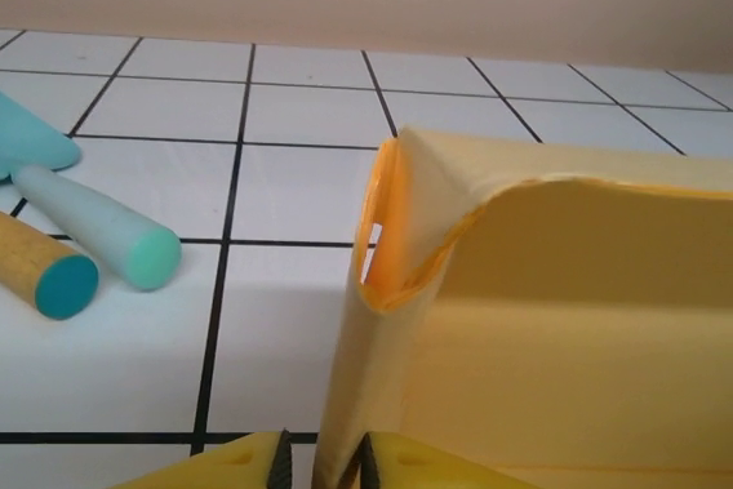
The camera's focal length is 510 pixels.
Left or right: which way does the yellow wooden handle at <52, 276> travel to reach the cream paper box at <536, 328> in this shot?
right
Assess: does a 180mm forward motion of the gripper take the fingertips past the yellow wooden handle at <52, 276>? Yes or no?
yes
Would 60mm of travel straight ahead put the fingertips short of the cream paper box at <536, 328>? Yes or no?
no
